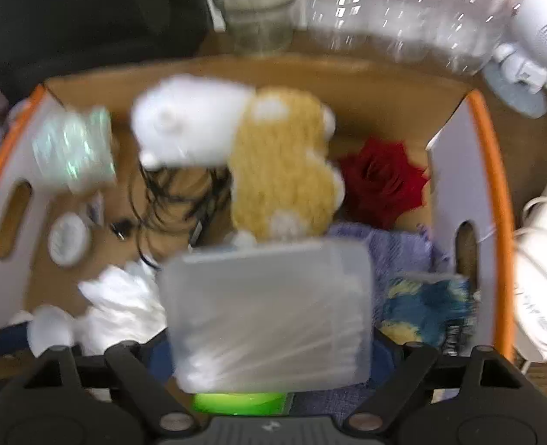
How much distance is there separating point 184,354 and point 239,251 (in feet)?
0.148

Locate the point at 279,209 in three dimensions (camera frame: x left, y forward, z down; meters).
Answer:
(-0.003, 0.151, -0.006)

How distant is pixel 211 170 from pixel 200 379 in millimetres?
145

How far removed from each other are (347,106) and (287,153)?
0.255ft

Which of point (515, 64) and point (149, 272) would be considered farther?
point (515, 64)

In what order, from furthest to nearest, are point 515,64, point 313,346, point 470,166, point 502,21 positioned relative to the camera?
point 515,64, point 502,21, point 470,166, point 313,346

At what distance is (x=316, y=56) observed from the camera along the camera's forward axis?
280 mm

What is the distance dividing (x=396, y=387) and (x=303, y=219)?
0.314 ft

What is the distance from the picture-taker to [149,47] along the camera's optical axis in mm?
229

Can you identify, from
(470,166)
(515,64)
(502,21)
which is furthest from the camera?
(515,64)

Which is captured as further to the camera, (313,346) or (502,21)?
(502,21)

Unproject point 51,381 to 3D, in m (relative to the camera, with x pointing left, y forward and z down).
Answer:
(0.062, 0.065, 0.042)

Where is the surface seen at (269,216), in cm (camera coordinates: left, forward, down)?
(0.2, 15.1, -0.3)

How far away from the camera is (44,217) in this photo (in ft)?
0.740

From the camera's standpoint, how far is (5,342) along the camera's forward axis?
148 mm

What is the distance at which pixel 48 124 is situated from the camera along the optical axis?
19.4 cm

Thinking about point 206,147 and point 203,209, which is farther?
point 203,209

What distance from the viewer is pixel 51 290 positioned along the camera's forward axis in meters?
0.204

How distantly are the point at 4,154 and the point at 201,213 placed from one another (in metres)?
0.169

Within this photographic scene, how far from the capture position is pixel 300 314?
0.119 metres

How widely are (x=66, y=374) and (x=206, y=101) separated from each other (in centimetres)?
14.8

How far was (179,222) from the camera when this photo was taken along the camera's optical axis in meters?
0.211

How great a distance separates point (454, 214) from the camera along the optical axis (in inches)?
6.91
